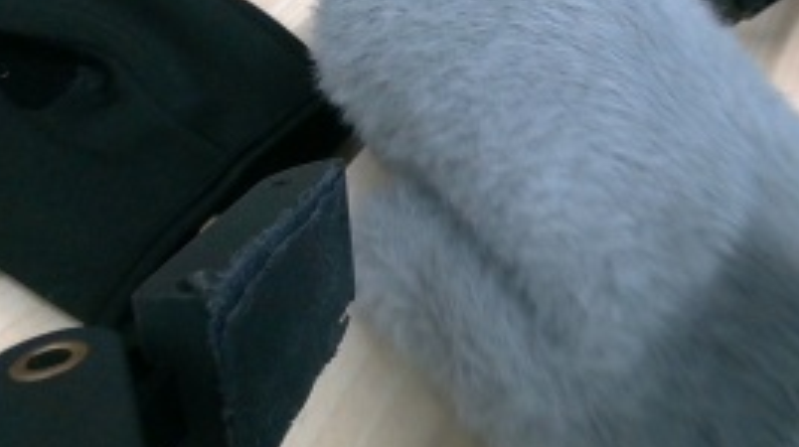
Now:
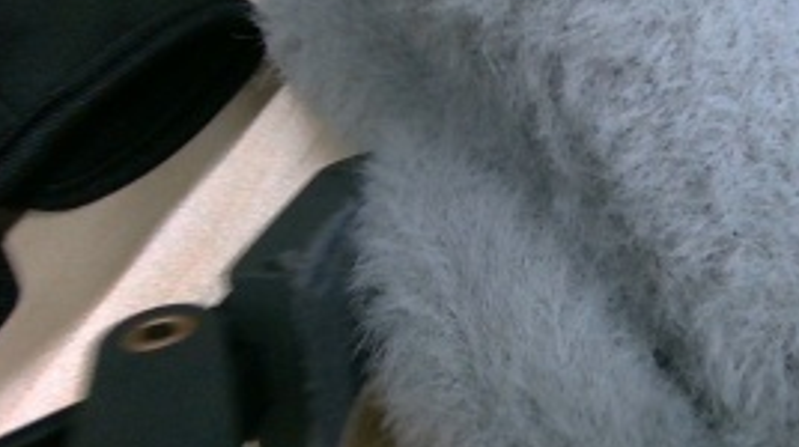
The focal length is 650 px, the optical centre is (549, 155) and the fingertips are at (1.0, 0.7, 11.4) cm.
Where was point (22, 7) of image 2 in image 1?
[222, 91]
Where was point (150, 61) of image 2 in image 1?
[297, 125]
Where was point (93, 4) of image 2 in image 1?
[263, 90]
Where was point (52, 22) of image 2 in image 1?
[240, 100]
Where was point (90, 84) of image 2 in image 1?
[267, 138]
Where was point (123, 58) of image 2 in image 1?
[285, 122]
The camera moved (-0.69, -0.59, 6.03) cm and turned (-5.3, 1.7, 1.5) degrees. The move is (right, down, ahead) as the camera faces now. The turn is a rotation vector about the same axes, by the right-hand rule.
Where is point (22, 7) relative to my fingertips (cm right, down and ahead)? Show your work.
In image 1: (222, 91)
Lens distortion: small
With the camera's turn undone = (222, 91) rotated by (5.3, -1.7, -1.5) degrees = (191, 37)
Shift in x = 191 - 22 = 169 px
Pixels from centre = 191 - 549 = -358 px
Depth = (focal length * move right - pixels from centre * move ahead) / shift = (650 * (-0.69) - (-358) * 6.03) / 169 = (-448.5 - (-2158.74)) / 169 = 1710.24 / 169 = 10.1 cm
Right of the camera = (x - centre x) * depth / focal length = (22 - 549) * 10.1 / 650 = -8.2 cm
Down from the camera = (y - centre y) * depth / focal length = (7 - 155) * 10.1 / 650 = -2.3 cm
Offset = (right, down, depth) - fingertips = (-8.2, -2.3, 10.1) - (1.0, 0.7, 11.4) = (-9.2, -3.0, -1.3) cm
Between the fingers? no
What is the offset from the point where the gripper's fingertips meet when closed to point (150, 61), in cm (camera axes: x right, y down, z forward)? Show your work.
In image 1: (297, 125)
Lens distortion: small
With the camera's turn undone = (297, 125) rotated by (5.3, -1.7, -1.5) degrees = (271, 71)
Shift in x = 271 - 150 = 121 px
Pixels from centre = 271 - 549 = -278 px
Depth = (focal length * move right - pixels from centre * move ahead) / shift = (650 * (-0.69) - (-278) * 6.03) / 121 = (-448.5 - (-1676.34)) / 121 = 1227.84 / 121 = 10.1 cm
Right of the camera = (x - centre x) * depth / focal length = (150 - 549) * 10.1 / 650 = -6.2 cm
Down from the camera = (y - centre y) * depth / focal length = (61 - 155) * 10.1 / 650 = -1.5 cm
Offset = (right, down, depth) - fingertips = (-6.2, -1.5, 10.1) - (1.0, 0.7, 11.4) = (-7.2, -2.2, -1.3) cm
Between the fingers? no
